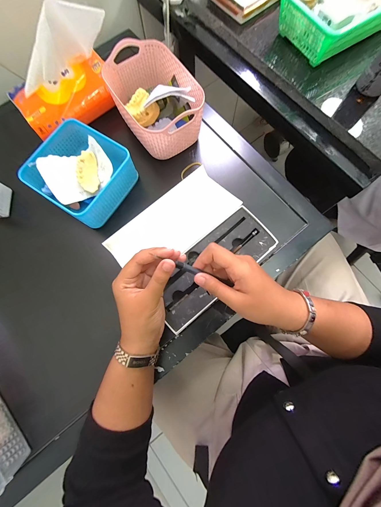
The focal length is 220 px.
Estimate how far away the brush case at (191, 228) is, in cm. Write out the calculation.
Endpoints: (167, 326), (275, 238)
True size ≈ 23.0 cm
Size in pixels = √((275 − 167)² + (326 − 238)²) = 139 px
Distance = focal length × true size / size in pixels = 220 × 23.0 / 139 = 36.4 cm
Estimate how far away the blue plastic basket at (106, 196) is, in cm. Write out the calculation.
Endpoints: (41, 144), (124, 200)
True size ≈ 16.6 cm
Size in pixels = √((124 − 41)² + (200 − 144)²) = 100 px
Distance = focal length × true size / size in pixels = 220 × 16.6 / 100 = 36.5 cm
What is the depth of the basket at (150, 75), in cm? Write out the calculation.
Endpoints: (116, 43), (194, 143)
True size ≈ 22.2 cm
Size in pixels = √((194 − 116)² + (143 − 43)²) = 127 px
Distance = focal length × true size / size in pixels = 220 × 22.2 / 127 = 38.5 cm
